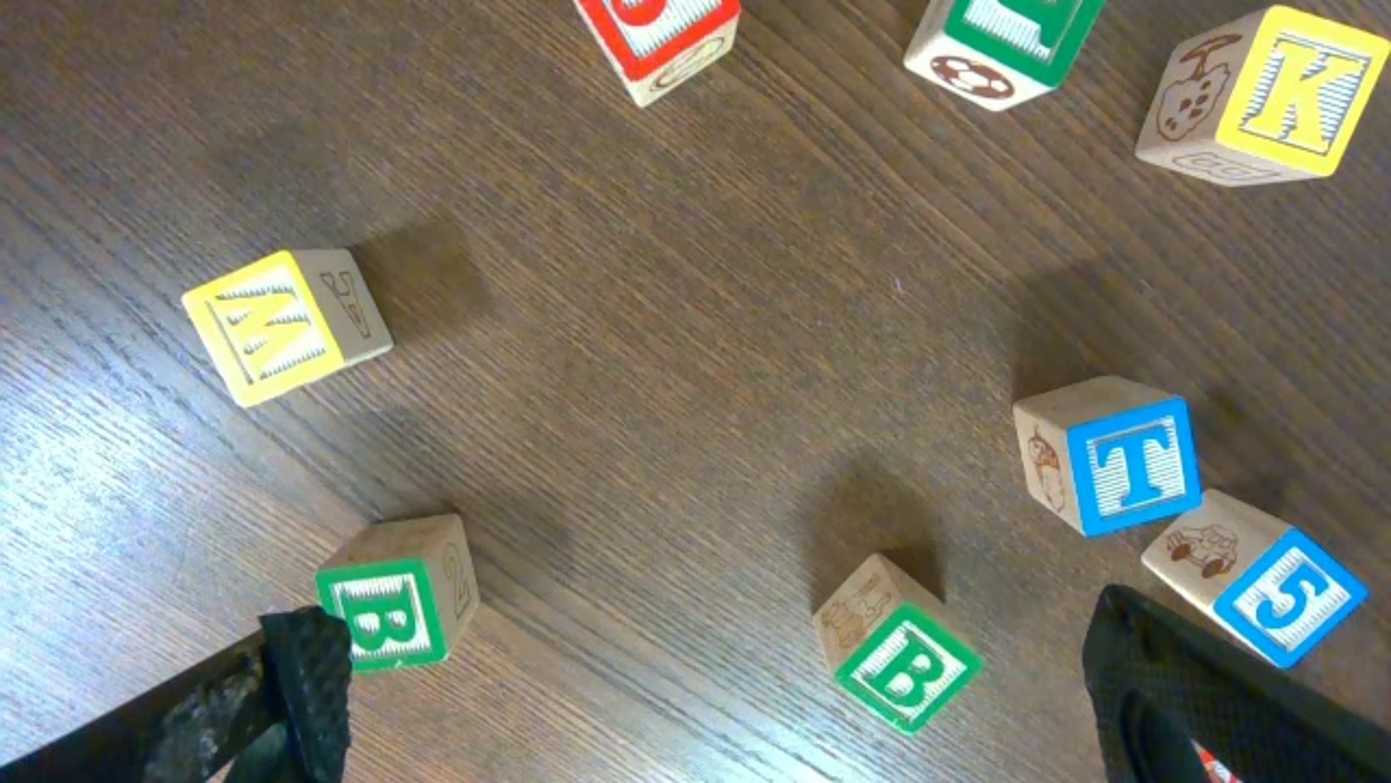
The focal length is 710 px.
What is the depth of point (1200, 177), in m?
0.188
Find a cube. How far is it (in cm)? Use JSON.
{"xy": [287, 318], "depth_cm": 16.8}
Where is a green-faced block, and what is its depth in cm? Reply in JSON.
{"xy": [398, 583], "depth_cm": 18.1}
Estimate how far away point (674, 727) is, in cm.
22.4
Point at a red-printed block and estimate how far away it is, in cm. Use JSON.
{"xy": [663, 35], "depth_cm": 15.5}
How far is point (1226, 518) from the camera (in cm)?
19.6
